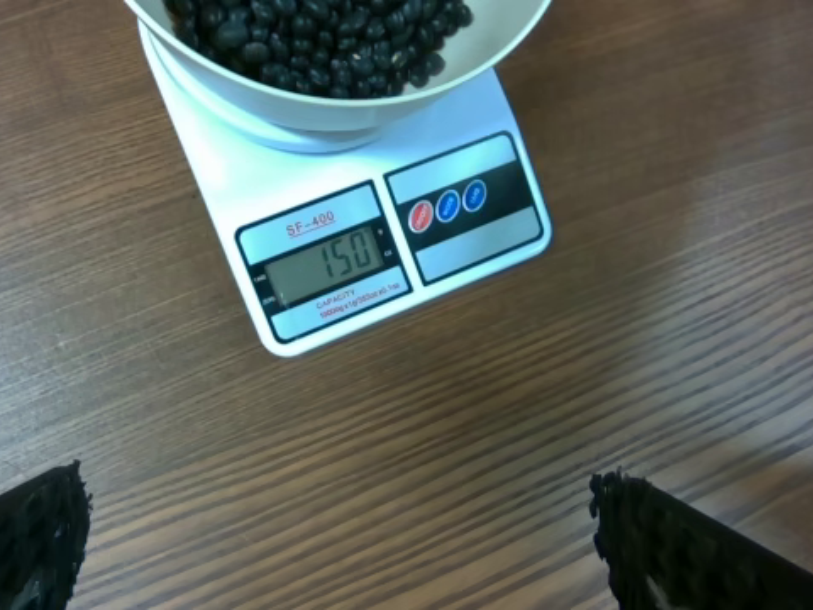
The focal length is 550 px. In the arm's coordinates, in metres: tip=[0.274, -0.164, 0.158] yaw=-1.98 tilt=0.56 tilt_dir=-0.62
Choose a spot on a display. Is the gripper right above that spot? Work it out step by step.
Display: at (337, 260)
Spot straight below the gripper: (305, 409)
Gap right in the image ≈ 0.013 m
Gap up in the image ≈ 0.069 m
Image right, in the arm's axes = (cos(yaw), sin(yaw)) = (cos(-1.98), sin(-1.98)) = (-0.398, -0.917)
Image up, in the arm's axes = (-sin(yaw), cos(yaw)) = (0.917, -0.398)
Move = gap right · image right + gap up · image up = 0.013 · (-0.398, -0.917) + 0.069 · (0.917, -0.398) = (0.058, -0.039) m
Goal = tip + move = (0.274, -0.164) + (0.058, -0.039) = (0.332, -0.203) m
Distance to move = √(0.058² + (-0.039)²) = 0.070 m
Lined up (within 0.02 m)? 0.070 ≥ 0.02, so no
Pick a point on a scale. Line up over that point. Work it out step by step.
Scale: at (366, 219)
Spot straight below the gripper: (305, 409)
Gap right in the image ≈ 0.025 m
Gap up in the image ≈ 0.087 m
Image right, in the arm's axes = (cos(yaw), sin(yaw)) = (cos(-1.98), sin(-1.98)) = (-0.398, -0.917)
Image up, in the arm's axes = (-sin(yaw), cos(yaw)) = (0.917, -0.398)
Move = gap right · image right + gap up · image up = 0.025 · (-0.398, -0.917) + 0.087 · (0.917, -0.398) = (0.070, -0.058) m
Goal = tip + move = (0.274, -0.164) + (0.070, -0.058) = (0.344, -0.222) m
Distance to move = √(0.070² + (-0.058)²) = 0.091 m
Already lined up (within 0.02 m)? 0.091 ≥ 0.02, so no
